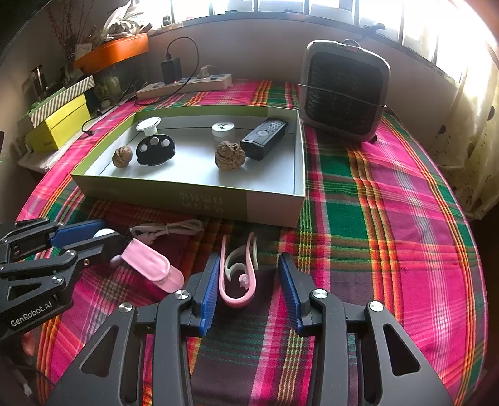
Along the camera's depth axis, the small dark fan heater relative to the box at pixel x=265, y=192 is farther.
For the small dark fan heater to get to the walnut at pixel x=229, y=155, it must be dragged across the image to the left.
In this picture, the box at pixel x=265, y=192 is positioned, with respect to the small dark fan heater, to the left.
Which way the walnut moves to reach the plaid cloth at pixel x=382, y=230, left or right in the image: right.
For the small dark fan heater versus the walnut in the camera frame, the vertical direction is up.
